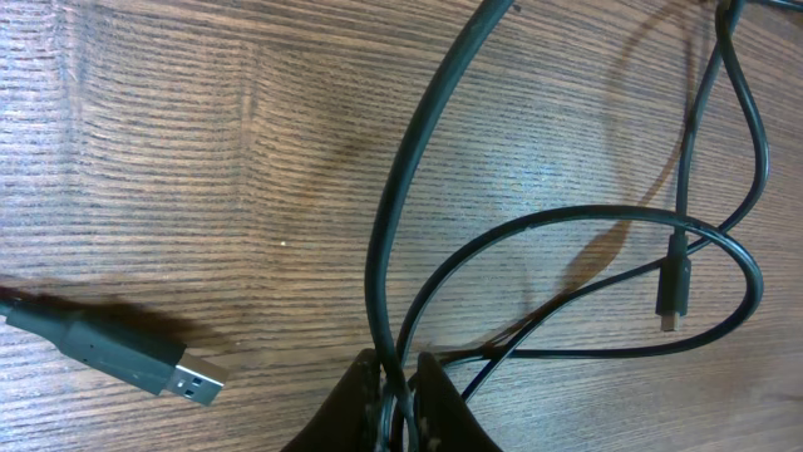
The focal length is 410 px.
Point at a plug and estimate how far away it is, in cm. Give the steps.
Location: (134, 355)
Endpoints: (107, 373), (124, 325)
Span in pixels = sqrt((124 - 107)**2 + (373 - 325)**2) = 51 px
True span ~ 1.2 cm
Distance = focal length * true span / span in pixels = 410 * 1.2 / 51 = 9.6 cm
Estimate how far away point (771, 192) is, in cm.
21.8
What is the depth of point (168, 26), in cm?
9.3
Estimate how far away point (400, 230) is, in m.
0.132
